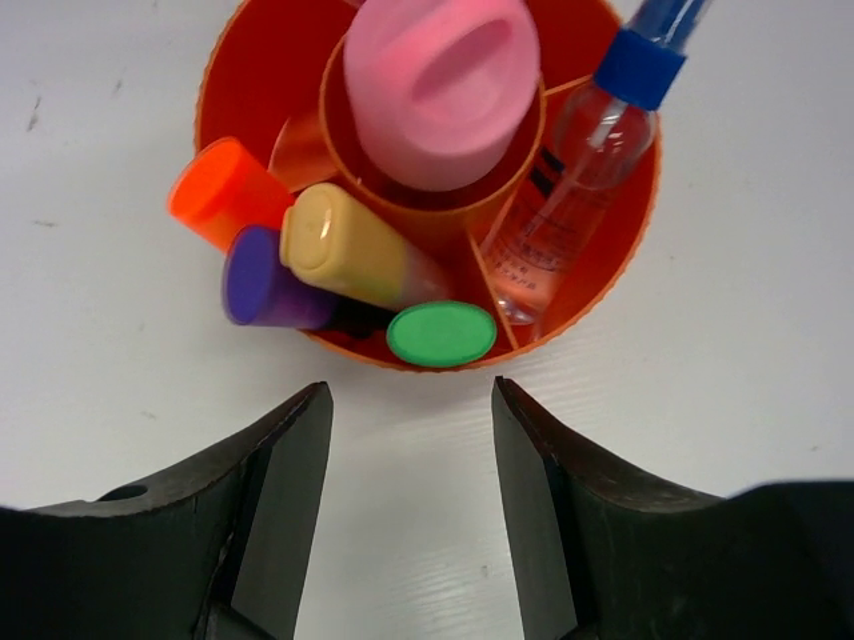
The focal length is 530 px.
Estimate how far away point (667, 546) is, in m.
0.045
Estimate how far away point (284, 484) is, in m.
0.100
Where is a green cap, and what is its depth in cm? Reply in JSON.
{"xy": [446, 334], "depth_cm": 12.3}
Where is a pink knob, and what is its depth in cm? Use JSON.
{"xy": [441, 72], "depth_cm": 10.4}
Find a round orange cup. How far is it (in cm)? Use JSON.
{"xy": [223, 194], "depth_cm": 12.6}
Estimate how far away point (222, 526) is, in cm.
7.2
